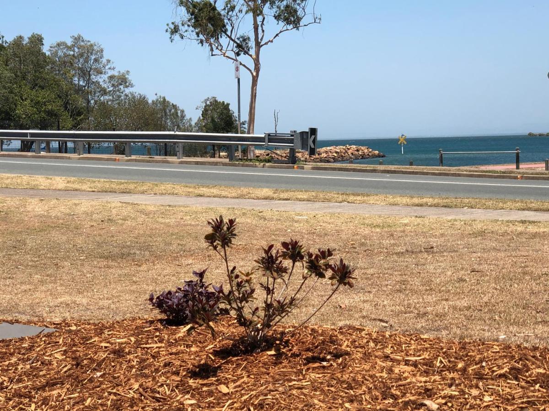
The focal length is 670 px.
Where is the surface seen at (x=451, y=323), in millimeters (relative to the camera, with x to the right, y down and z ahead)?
(1331, 885, 5016)

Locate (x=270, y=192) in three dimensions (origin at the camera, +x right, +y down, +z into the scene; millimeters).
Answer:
(-85, -274, 14531)

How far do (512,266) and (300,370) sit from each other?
3951mm

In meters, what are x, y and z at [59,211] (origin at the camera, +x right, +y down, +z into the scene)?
(-3.59, 0.10, 11.18)

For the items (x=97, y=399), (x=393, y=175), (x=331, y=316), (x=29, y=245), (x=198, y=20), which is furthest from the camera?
(x=198, y=20)

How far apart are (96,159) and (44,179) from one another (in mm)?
8754

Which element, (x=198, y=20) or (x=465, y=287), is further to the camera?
(x=198, y=20)

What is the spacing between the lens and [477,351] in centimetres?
410

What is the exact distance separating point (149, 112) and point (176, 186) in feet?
132

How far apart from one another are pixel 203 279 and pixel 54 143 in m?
38.3

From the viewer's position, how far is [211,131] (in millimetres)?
49781

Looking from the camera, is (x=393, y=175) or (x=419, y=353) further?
(x=393, y=175)

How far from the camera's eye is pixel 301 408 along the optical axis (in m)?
3.37

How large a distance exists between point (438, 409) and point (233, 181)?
1420 cm

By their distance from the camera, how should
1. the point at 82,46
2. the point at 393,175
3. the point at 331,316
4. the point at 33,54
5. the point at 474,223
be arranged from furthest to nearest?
the point at 82,46, the point at 33,54, the point at 393,175, the point at 474,223, the point at 331,316

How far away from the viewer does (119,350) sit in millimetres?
4219

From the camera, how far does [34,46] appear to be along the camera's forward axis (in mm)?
57281

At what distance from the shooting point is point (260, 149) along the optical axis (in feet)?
195

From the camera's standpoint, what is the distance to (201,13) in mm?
32469

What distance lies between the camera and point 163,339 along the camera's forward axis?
4.44m

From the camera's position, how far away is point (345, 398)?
347 cm

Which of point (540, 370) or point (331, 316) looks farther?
point (331, 316)

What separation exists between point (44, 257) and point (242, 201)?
5.86m
